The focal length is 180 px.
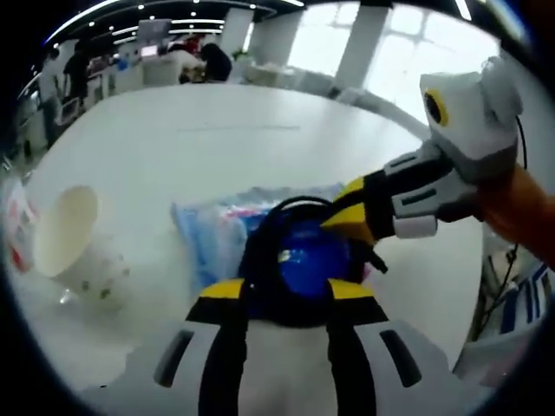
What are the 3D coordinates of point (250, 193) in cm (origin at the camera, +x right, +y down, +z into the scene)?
(-3.9, -1.1, 20.3)

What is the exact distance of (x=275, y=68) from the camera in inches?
99.48

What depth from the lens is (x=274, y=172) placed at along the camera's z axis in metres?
0.269

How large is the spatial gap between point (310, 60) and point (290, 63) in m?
0.723

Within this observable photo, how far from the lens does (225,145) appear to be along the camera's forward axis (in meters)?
0.294

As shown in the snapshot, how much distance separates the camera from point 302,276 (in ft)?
0.458

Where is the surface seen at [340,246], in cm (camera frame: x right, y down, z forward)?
(4.9, 3.8, 15.6)

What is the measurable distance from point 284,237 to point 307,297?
0.169 ft

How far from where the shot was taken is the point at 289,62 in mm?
3401

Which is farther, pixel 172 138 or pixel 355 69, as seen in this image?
pixel 355 69

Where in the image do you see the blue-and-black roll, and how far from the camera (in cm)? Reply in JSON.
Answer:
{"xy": [299, 261], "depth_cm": 14.6}

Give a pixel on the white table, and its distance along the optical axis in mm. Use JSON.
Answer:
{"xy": [217, 130], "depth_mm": 331}

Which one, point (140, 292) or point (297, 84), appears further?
point (297, 84)

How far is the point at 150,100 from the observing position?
0.437m

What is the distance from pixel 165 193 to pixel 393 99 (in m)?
2.747

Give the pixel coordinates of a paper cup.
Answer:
[70, 243]

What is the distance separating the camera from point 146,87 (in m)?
1.216

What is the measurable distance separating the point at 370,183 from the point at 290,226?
0.084 m

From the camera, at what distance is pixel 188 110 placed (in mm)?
394

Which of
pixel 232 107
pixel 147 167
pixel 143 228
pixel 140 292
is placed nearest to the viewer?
pixel 140 292
